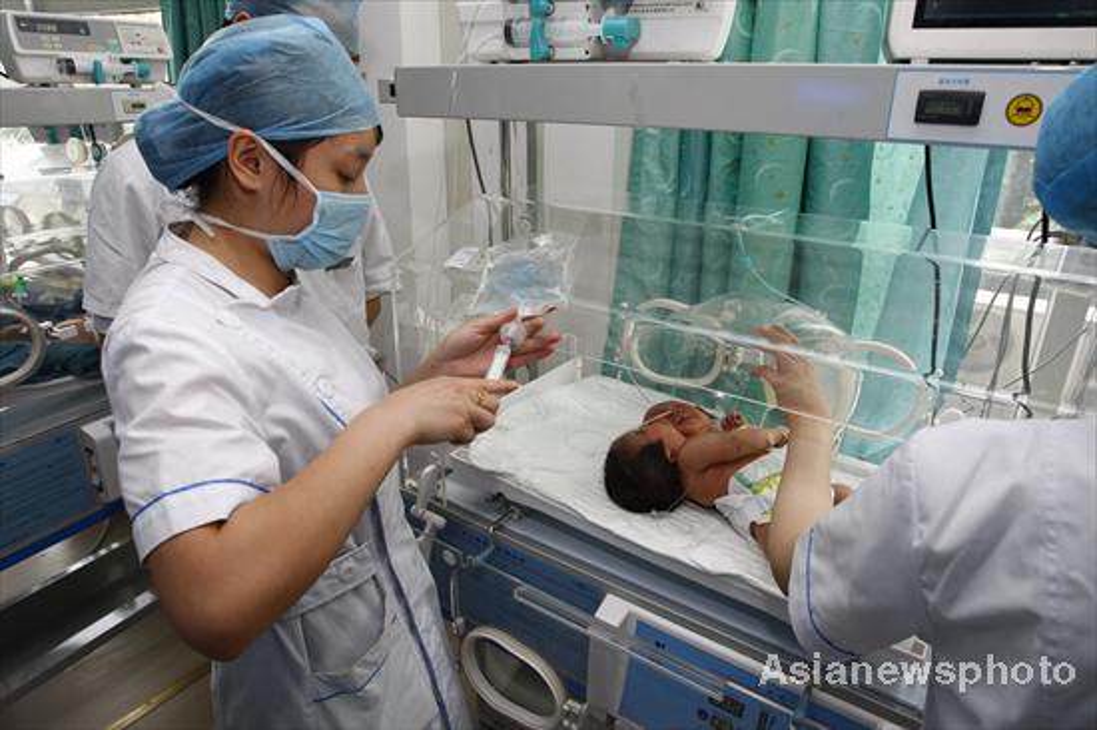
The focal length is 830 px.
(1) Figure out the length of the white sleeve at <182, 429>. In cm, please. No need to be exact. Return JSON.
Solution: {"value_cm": 19}
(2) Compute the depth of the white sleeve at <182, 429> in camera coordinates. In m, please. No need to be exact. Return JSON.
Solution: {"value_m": 0.75}
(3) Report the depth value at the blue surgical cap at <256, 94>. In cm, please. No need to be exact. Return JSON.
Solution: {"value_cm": 86}
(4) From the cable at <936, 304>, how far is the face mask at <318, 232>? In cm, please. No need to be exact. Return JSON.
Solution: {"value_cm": 98}
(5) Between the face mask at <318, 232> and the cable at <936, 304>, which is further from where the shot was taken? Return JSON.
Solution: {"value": "cable"}
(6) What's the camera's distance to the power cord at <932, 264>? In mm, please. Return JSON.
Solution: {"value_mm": 1353}
